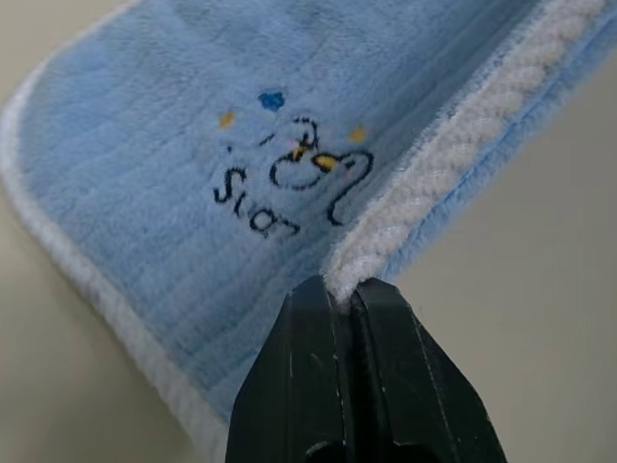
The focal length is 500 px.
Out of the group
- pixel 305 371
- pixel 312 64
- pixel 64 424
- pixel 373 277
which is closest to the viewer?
pixel 305 371

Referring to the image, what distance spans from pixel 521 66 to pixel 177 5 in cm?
13.8

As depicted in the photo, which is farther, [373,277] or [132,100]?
[132,100]

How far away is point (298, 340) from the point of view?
6.9cm

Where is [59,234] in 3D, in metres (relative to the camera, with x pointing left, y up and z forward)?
(0.078, -0.001, 0.151)

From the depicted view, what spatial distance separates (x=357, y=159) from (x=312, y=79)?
0.04 metres

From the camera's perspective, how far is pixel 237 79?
0.17 metres

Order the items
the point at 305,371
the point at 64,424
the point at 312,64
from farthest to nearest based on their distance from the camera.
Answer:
the point at 312,64 → the point at 64,424 → the point at 305,371

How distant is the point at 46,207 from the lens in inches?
6.14

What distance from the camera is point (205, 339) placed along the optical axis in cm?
12.8

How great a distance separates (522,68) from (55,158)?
0.14m

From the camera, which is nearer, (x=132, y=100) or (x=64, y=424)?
(x=64, y=424)

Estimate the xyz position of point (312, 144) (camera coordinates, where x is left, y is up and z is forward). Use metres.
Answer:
(-0.001, 0.027, 0.155)

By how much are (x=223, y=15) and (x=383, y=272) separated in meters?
0.13

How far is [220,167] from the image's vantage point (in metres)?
0.15

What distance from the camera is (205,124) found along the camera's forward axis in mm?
162

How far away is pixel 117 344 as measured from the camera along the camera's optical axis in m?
0.13

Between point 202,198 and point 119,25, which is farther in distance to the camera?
point 119,25

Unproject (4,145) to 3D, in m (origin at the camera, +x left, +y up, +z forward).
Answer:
(0.107, 0.030, 0.169)

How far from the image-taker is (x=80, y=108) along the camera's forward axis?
173 mm

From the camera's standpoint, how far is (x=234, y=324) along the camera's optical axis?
5.08 inches

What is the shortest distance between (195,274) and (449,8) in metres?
0.12

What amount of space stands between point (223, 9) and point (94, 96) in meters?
0.06
